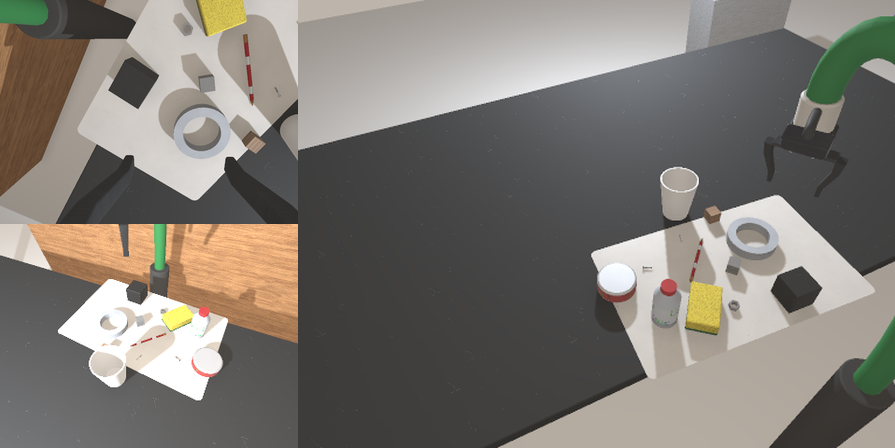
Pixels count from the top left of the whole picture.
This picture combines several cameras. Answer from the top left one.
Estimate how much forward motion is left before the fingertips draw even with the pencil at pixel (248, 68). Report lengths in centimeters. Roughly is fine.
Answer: 24 cm forward.
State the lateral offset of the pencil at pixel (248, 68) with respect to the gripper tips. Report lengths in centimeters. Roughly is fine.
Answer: Roughly 14 cm right.
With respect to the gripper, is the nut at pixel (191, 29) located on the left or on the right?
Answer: Confirmed: right.
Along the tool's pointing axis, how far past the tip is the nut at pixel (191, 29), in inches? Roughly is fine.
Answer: 9 in from the fingertips.
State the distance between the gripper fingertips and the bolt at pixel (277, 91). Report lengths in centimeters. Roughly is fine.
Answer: The fingertips are 31 cm from the bolt at pixel (277, 91).
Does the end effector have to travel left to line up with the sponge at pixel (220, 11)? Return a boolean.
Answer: False
